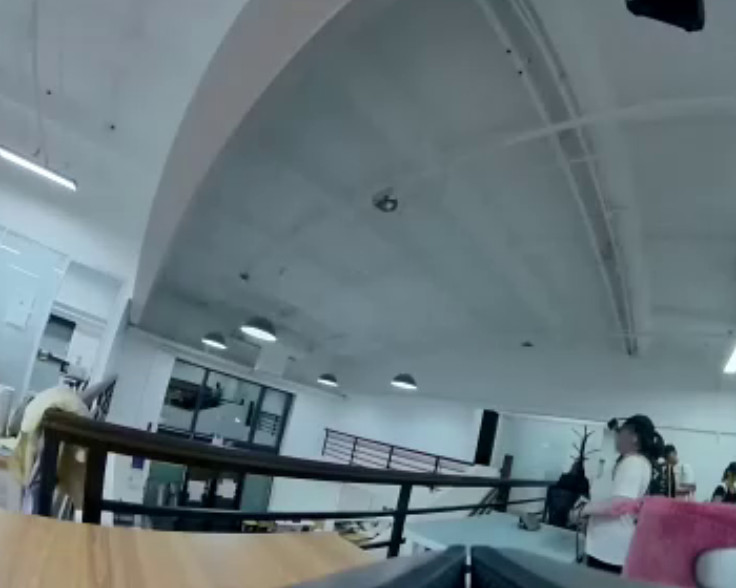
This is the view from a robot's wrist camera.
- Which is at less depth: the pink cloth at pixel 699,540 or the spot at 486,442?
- The pink cloth at pixel 699,540.
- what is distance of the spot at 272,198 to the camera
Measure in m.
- 4.027 m.
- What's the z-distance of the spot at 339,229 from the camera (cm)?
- 417.9 cm.
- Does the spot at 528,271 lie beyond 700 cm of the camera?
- No.
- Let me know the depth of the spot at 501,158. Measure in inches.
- 100.6 in.
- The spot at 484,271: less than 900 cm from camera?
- Yes.
